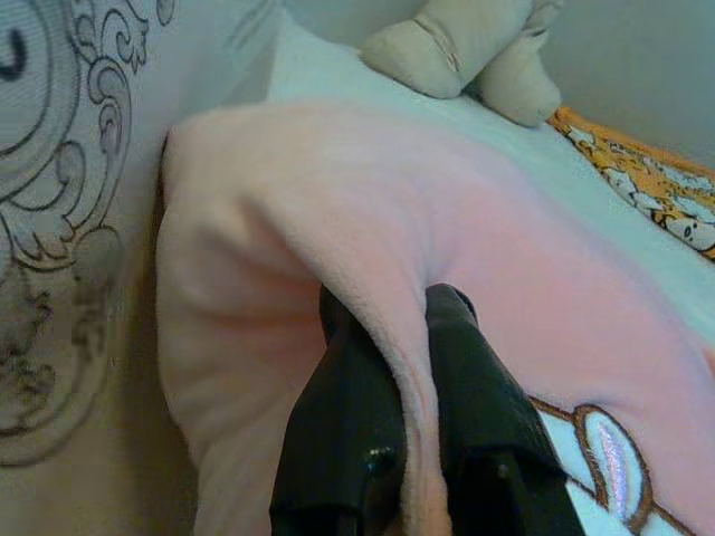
Verify: the spot at x=503, y=89 has smaller depth from the camera than the spot at x=352, y=88. (Y/N) -> N
Using depth, how far is the spot at x=352, y=88 from the spot at x=469, y=266? -> 76.5 cm
Judging from the image, how far is the spot at x=355, y=287 from the spot at x=97, y=411? -> 13.8 cm
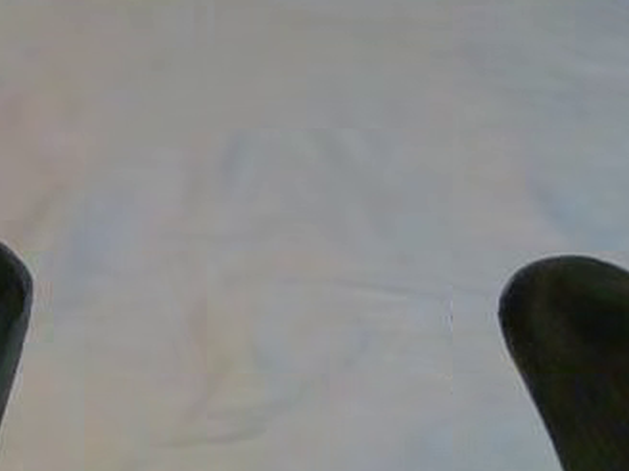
Verify: the spot at x=219, y=297 has smaller depth from the camera than the spot at x=323, y=215. (Y/N) -> Y
Using depth, how far is the spot at x=219, y=297 from the spot at x=534, y=123? -> 28.8 cm
Judging from the image, how far is the spot at x=137, y=60 from the spot at x=236, y=445? -> 36.2 cm
